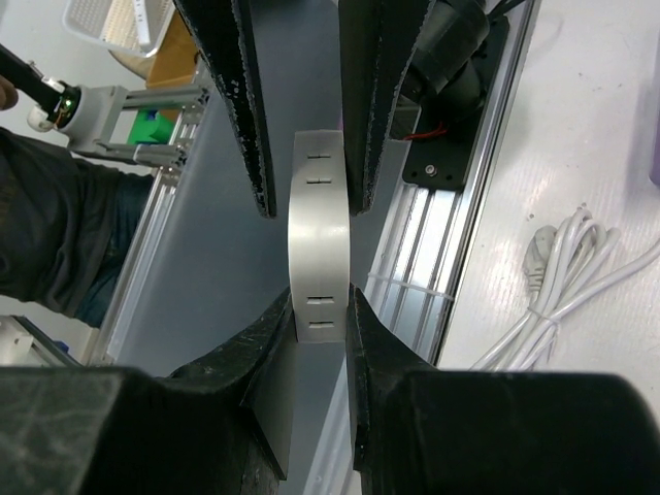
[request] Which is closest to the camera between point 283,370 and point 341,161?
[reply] Point 283,370
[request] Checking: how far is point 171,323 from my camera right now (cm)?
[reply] 61.7 cm
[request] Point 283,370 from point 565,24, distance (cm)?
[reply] 47.8 cm
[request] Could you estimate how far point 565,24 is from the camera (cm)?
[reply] 40.6 cm
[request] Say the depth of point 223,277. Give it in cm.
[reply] 58.2 cm
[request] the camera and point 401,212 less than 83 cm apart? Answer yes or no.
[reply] Yes
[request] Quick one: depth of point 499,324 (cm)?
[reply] 36.6 cm
